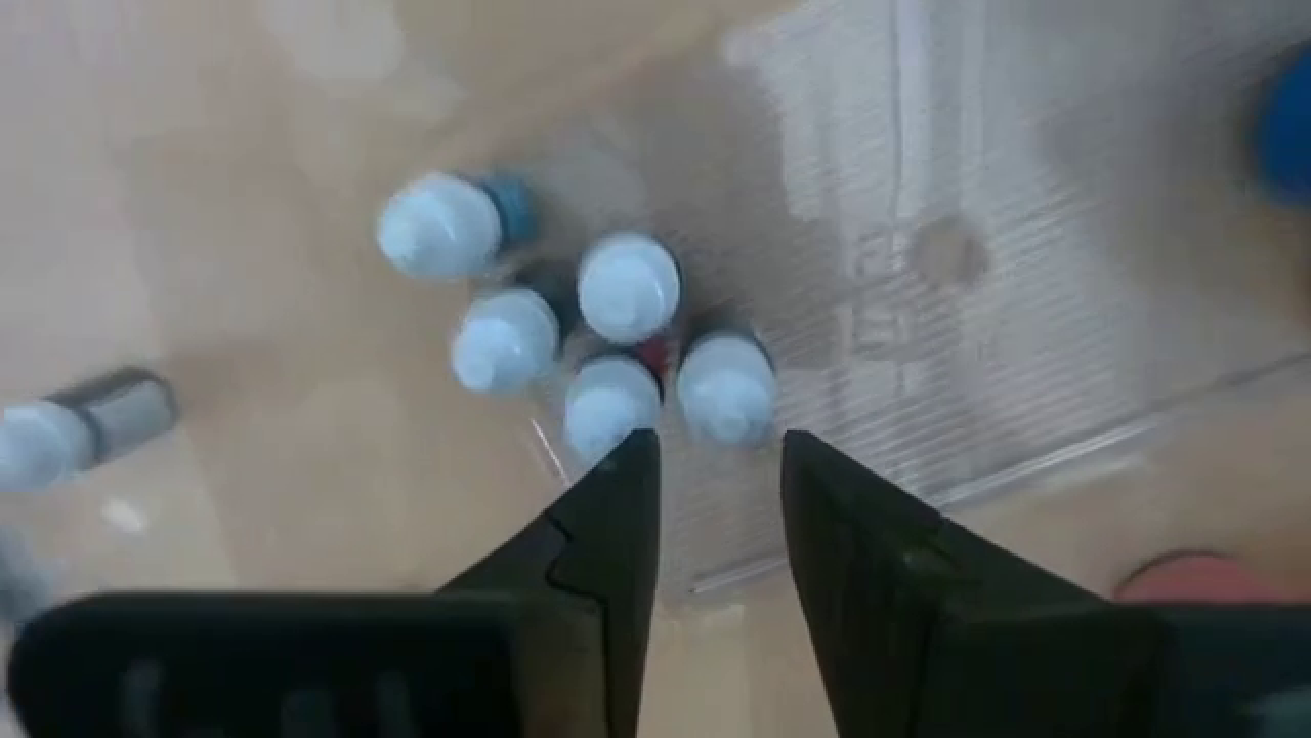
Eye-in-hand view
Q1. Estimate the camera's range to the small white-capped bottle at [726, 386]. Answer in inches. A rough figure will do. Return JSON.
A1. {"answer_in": 4}

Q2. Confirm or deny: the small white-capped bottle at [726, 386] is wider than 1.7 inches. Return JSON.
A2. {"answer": false}

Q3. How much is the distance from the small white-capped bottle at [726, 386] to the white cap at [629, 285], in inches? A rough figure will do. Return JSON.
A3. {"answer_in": 1}

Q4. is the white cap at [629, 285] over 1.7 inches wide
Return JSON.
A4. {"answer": false}

